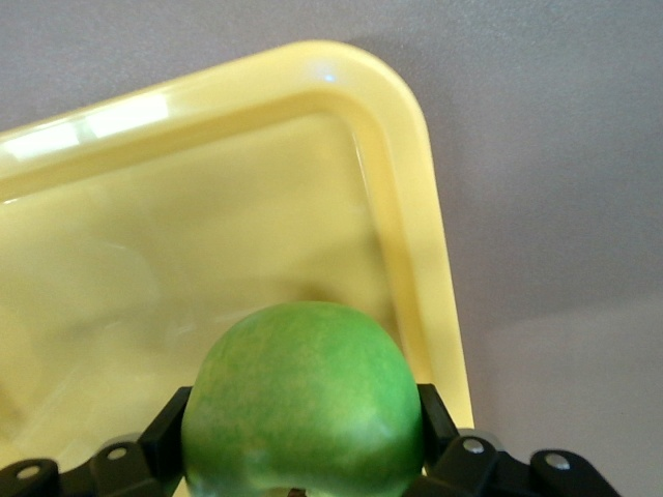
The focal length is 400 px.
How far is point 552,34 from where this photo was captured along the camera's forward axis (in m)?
0.14

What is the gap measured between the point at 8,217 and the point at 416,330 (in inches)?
7.06

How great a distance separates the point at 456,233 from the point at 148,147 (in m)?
0.13

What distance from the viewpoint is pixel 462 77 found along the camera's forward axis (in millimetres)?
147

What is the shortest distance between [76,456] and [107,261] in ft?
0.45

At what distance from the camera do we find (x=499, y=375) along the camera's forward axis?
20.7cm

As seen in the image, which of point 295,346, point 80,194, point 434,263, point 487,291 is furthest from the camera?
point 487,291

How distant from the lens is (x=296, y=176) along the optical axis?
0.521ft

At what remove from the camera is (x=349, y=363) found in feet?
0.39

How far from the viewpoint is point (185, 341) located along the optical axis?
20.0cm

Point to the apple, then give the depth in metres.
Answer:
(307, 395), 0.111 metres

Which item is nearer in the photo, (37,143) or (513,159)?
(37,143)

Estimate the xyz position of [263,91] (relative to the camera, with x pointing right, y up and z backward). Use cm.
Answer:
(-2.2, 5.0, -12.7)

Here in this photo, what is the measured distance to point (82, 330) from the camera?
0.20 m

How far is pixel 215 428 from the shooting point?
0.365 ft

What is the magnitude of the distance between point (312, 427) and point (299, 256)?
8.1cm

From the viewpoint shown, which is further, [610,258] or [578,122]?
[610,258]

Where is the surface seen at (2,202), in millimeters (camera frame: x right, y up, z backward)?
(-139, 20, -166)
